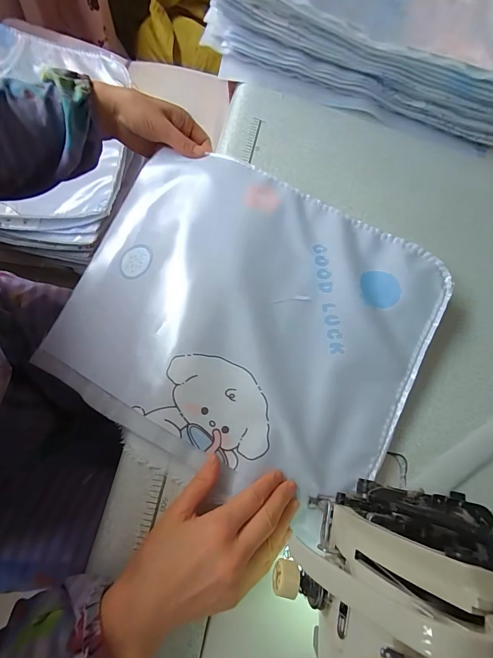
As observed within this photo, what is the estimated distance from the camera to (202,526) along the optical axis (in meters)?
0.256

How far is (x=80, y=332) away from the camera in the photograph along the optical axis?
0.393m

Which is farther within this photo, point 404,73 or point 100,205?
point 100,205

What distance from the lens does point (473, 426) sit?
0.378m

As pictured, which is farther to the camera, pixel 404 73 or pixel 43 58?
pixel 43 58

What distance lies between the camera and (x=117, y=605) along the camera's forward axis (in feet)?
0.757

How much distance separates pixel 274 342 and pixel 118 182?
543mm

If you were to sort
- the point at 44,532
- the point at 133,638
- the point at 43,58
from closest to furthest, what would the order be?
the point at 133,638
the point at 44,532
the point at 43,58

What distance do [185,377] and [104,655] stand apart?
216 millimetres

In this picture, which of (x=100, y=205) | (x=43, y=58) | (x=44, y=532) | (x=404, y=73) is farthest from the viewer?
(x=43, y=58)

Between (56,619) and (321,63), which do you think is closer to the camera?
(56,619)

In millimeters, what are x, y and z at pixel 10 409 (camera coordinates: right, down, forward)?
(-308, 108, 415)

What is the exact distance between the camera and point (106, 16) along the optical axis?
3.850 ft

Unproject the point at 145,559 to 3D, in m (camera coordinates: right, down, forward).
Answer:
(-0.082, 0.189, 0.251)

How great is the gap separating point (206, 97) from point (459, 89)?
0.932 m

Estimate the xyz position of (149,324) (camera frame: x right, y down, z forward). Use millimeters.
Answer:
(-108, -3, 362)

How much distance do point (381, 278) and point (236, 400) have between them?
22.8 centimetres

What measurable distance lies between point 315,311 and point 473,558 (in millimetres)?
276

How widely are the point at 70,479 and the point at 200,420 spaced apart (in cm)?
25.4

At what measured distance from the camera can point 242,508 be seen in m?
0.269

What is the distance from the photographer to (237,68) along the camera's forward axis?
0.489 m

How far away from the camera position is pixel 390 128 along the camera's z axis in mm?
515

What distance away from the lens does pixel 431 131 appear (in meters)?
0.521
